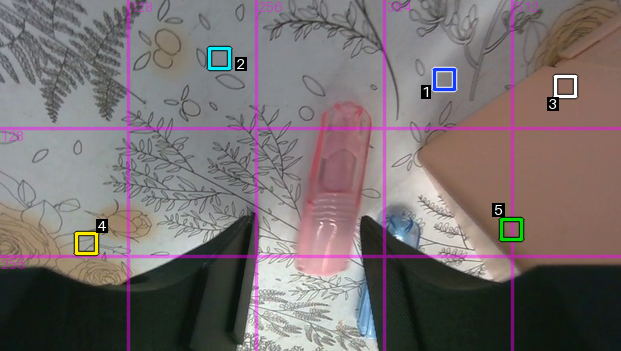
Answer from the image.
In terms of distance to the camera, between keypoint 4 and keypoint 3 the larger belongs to keypoint 4.
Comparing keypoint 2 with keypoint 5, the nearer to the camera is keypoint 5.
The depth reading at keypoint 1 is 128 millimeters.
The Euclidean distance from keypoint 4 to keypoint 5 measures 174 millimeters.
